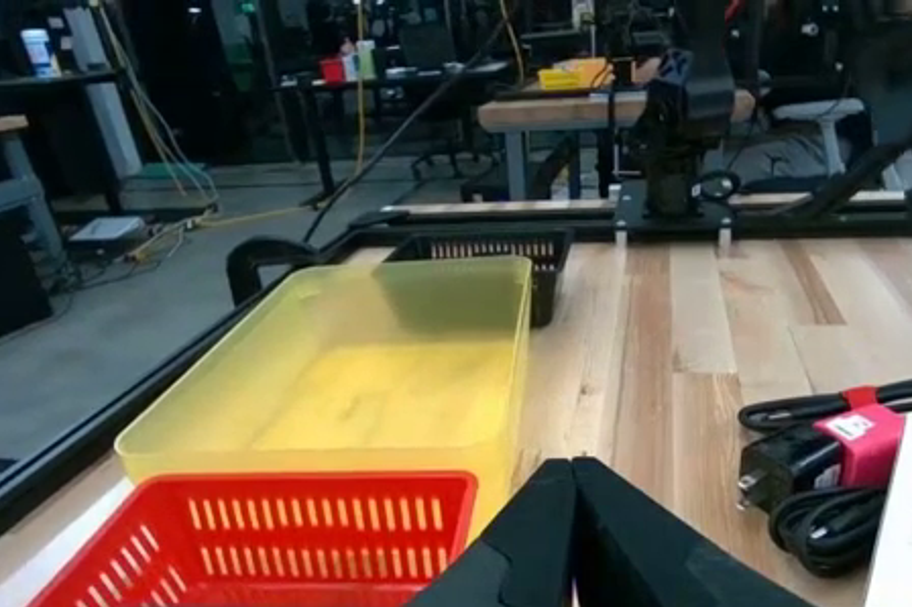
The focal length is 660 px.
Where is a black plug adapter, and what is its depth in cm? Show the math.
Location: (790, 461)
Opposite edges: (738, 486), (837, 444)
Size in pixels = √((837 − 738)² + (486 − 444)²) = 108 px
Physical size ≈ 5.1 cm
Distance from the camera = focal length × physical size / size in pixels = 660 × 5.1 / 108 = 31.2 cm
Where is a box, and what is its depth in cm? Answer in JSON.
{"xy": [365, 377], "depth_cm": 48.7}
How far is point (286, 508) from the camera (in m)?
0.29
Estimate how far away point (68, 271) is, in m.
3.32
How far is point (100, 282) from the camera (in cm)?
342.7
